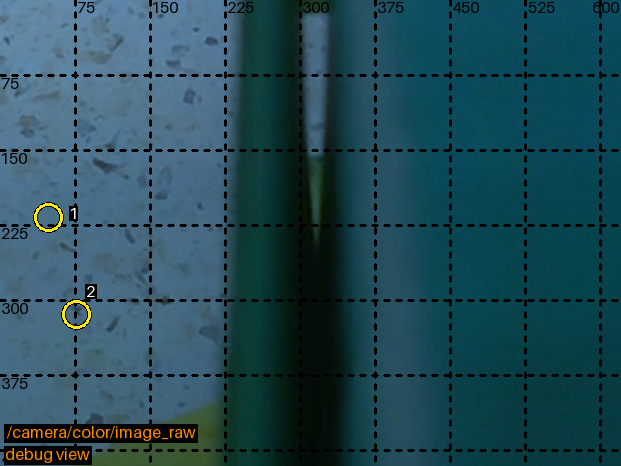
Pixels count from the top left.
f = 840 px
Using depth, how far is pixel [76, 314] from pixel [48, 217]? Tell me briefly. They're about 15 mm apart.
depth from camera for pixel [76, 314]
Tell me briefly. Somewhere near 123 mm.
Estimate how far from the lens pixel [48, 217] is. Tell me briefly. It's roughly 126 mm from the lens.
